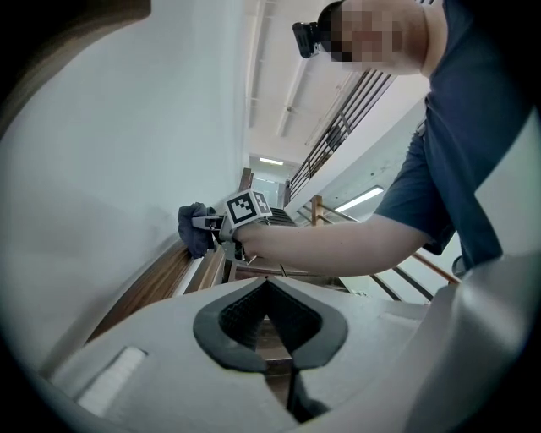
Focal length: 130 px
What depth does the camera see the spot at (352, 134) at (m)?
1.39 metres
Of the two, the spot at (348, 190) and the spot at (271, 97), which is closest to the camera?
the spot at (348, 190)
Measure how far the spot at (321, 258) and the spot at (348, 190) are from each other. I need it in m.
2.70 metres
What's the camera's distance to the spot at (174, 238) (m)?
0.34 metres
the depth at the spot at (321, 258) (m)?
0.22 metres
